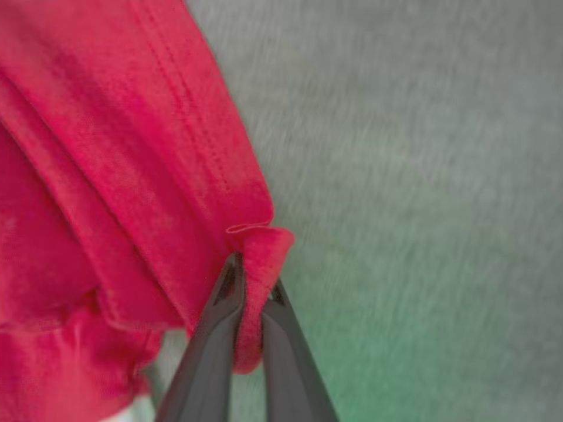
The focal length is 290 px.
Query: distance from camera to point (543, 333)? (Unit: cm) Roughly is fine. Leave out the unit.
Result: 11
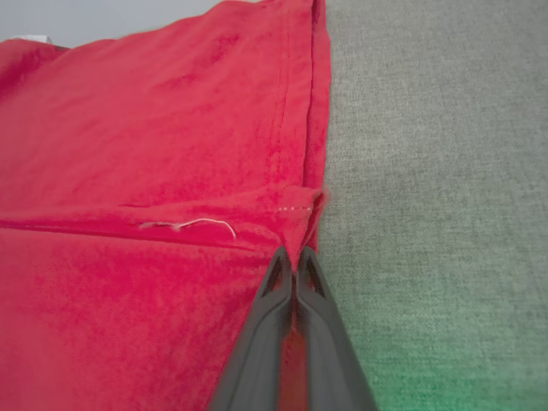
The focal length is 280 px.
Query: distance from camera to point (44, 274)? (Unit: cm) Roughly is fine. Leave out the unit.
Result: 13
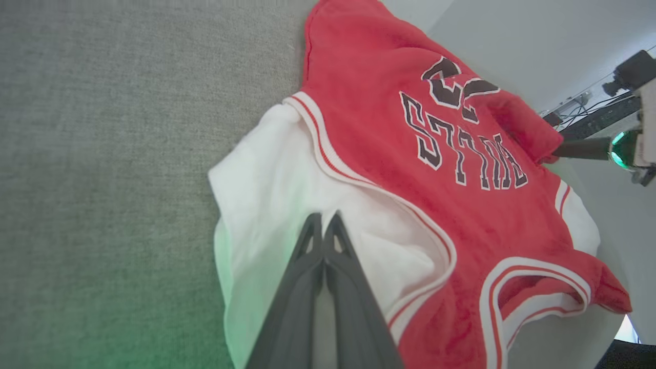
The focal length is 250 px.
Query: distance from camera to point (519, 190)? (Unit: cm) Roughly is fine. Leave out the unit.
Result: 23
